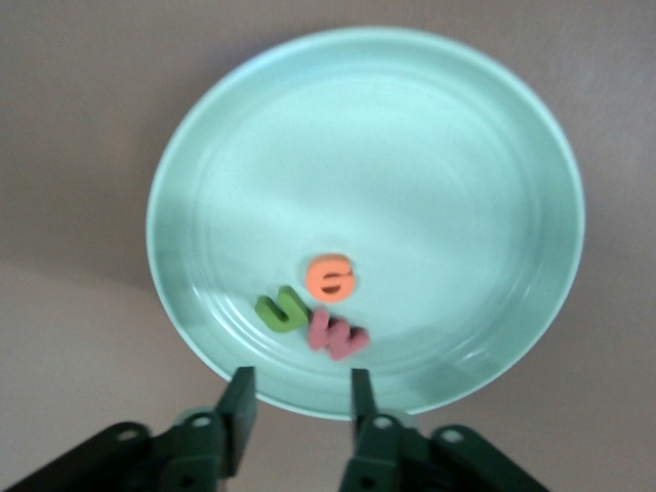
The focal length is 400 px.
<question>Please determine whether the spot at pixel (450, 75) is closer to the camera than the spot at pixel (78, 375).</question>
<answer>yes</answer>
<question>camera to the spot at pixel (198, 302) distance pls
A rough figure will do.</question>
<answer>21 cm</answer>
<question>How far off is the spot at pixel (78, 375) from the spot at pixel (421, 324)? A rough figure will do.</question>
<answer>22 cm</answer>
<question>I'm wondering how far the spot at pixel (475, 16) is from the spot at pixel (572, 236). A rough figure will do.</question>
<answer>10 cm</answer>
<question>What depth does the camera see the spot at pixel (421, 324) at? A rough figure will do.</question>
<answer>22 cm</answer>
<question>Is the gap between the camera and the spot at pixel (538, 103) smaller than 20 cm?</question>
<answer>yes</answer>
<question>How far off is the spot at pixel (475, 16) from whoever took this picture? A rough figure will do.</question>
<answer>16 cm</answer>
